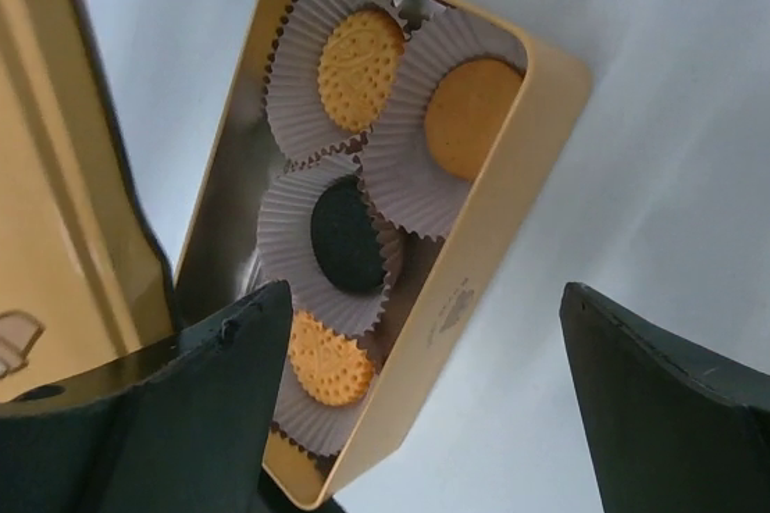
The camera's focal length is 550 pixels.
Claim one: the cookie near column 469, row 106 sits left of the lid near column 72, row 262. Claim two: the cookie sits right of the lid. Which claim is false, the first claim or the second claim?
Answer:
the first claim
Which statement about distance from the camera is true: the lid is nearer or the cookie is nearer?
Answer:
the lid is nearer
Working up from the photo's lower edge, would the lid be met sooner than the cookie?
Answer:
yes
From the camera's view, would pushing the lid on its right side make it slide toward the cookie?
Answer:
no
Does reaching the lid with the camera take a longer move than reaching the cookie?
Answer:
no
